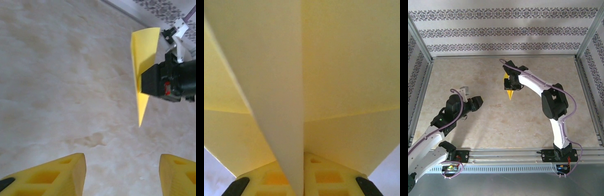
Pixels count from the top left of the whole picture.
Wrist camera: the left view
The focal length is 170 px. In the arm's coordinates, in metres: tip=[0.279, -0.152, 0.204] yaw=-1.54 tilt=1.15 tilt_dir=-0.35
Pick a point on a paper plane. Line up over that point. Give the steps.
Paper plane: at (143, 50)
Spot straight below the gripper: (32, 184)
Offset right in the image ≈ 0.103 m
Offset up in the image ≈ 0.226 m
Image right, in the arm's axes = (cos(yaw), sin(yaw)) = (cos(-1.54), sin(-1.54)) = (0.031, -1.000)
Image up, in the arm's axes = (-sin(yaw), cos(yaw)) = (1.000, 0.031)
Move = offset right · image right + offset up · image up = 0.103 · (0.031, -1.000) + 0.226 · (1.000, 0.031) = (0.229, -0.096) m
Target = tip + move = (0.279, -0.152) + (0.229, -0.096) = (0.508, -0.248) m
Distance to move = √(0.229² + (-0.096)²) = 0.248 m
Lined up before moving (within 0.02 m)? 0.248 ≥ 0.02, so no
